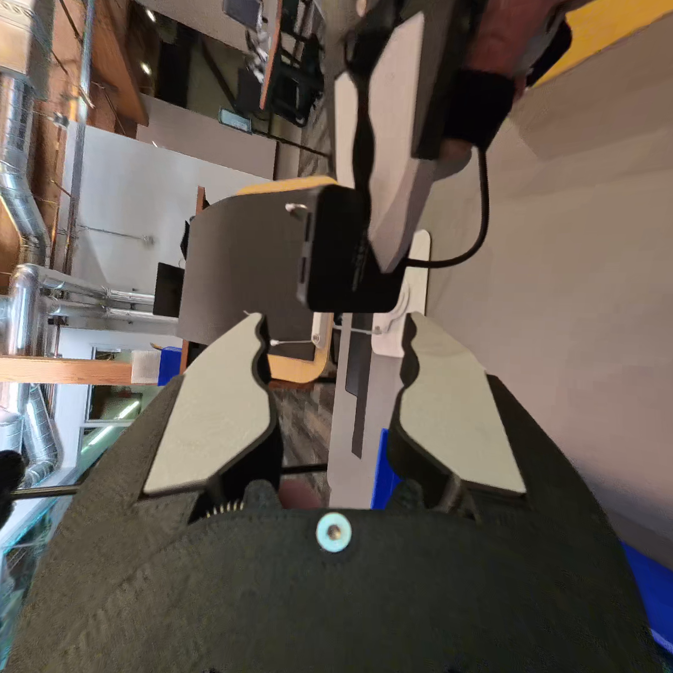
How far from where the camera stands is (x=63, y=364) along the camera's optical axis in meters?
2.244

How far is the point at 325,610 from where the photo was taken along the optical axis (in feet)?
0.134

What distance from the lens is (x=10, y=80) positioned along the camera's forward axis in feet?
7.548

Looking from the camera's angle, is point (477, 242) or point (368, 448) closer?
point (477, 242)

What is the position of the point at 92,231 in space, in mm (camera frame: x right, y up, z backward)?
(-3302, 1424, -3818)

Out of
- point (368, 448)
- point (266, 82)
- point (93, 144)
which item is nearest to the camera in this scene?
point (368, 448)

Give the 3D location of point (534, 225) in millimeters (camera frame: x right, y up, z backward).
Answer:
(224, 126, -319)

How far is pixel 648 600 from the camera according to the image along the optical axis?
164 millimetres

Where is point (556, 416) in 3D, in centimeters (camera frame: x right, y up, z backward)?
(21.8, -8.0, -28.0)

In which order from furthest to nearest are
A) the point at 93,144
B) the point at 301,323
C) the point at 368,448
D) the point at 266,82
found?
the point at 93,144, the point at 266,82, the point at 368,448, the point at 301,323

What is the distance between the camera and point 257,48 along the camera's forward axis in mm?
2009

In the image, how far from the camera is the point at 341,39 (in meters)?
0.132

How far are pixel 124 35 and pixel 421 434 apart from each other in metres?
8.186

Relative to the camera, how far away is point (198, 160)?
4.288 m

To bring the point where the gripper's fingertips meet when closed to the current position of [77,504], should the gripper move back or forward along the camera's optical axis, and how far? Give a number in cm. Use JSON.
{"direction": "back", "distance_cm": 8.6}

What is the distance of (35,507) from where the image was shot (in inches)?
102.62

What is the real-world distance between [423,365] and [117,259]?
5055 millimetres

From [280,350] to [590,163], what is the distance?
1.455 feet

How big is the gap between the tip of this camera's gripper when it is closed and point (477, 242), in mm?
162

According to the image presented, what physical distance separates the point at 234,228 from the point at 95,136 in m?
5.103

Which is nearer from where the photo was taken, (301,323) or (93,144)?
(301,323)

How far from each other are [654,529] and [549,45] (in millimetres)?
327

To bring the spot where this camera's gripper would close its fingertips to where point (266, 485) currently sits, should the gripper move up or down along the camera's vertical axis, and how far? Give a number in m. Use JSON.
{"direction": "down", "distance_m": 0.042}

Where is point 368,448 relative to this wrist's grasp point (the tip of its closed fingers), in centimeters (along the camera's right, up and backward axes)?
(6.9, -25.1, -46.3)

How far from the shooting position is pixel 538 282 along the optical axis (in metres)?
0.308

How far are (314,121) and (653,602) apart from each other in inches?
197.16

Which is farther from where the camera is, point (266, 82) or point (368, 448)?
point (266, 82)
